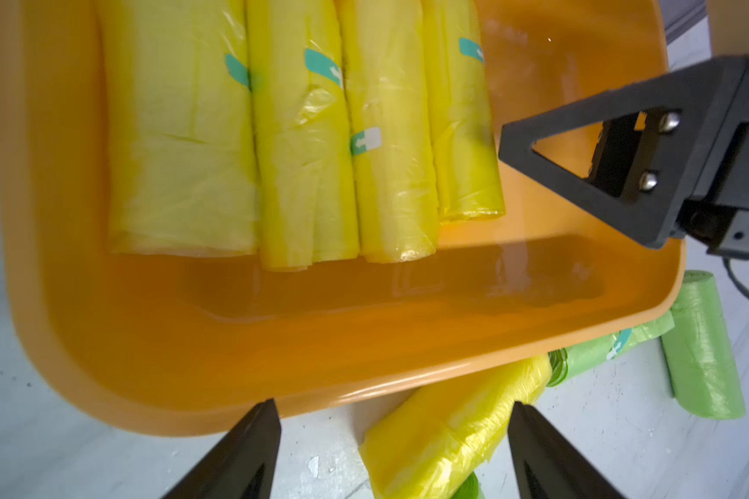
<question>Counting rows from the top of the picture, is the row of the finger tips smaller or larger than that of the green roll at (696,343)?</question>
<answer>Larger</answer>
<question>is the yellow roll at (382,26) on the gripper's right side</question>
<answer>No</answer>
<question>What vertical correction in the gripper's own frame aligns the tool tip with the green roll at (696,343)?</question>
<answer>Down by 11.1 cm</answer>
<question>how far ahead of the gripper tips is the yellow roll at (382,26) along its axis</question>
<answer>12.1 cm</answer>
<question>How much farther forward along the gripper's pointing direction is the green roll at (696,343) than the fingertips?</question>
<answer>15.4 cm</answer>
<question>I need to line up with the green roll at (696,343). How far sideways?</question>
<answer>Right by 28.2 cm</answer>
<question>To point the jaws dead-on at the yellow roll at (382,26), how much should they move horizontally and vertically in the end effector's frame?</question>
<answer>Left by 1.3 cm, up by 11.9 cm</answer>
